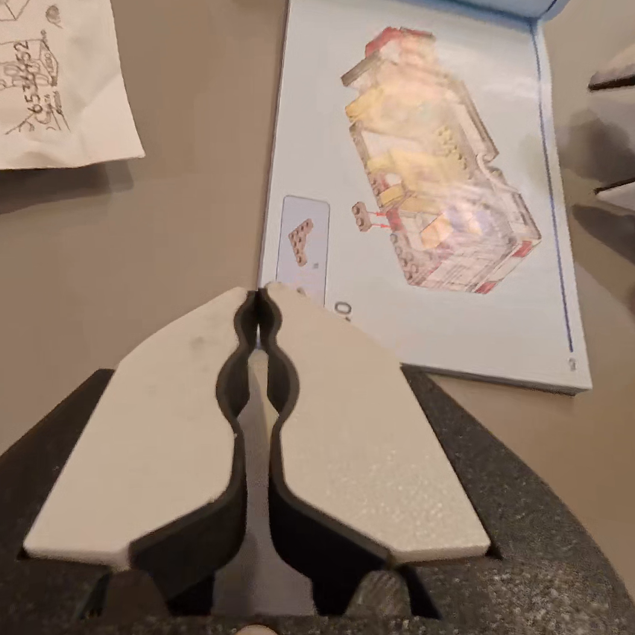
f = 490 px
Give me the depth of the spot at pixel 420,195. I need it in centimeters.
approximately 20.6 cm
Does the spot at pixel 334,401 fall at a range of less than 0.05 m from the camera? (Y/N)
N
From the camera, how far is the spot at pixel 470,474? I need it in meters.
approximately 0.077 m
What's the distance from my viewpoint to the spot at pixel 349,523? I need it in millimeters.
approximately 67 mm
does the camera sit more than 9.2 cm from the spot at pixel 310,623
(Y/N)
N
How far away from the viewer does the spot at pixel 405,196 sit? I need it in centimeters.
approximately 20.4 cm
